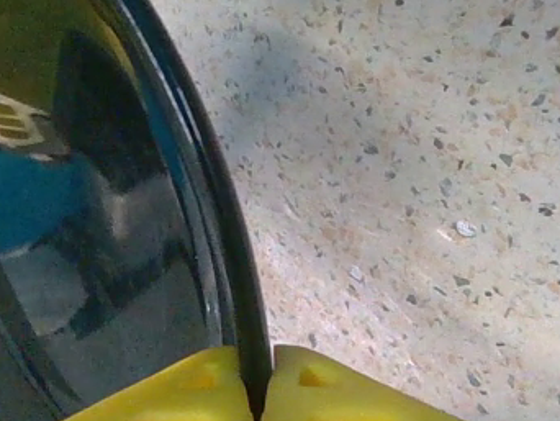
> please estimate depth for the surface at x=547, y=333
(Unit: centimeters) Roughly is fine.
I'd say 14 cm.
> Report the depth value at the surface at x=503, y=372. (Unit: centimeters) Roughly is fine.
It's roughly 15 cm from the lens.
> How much distance separates the camera from the surface at x=547, y=361? (Unit: centimeters) Roughly is fine.
Estimated at 14 cm.
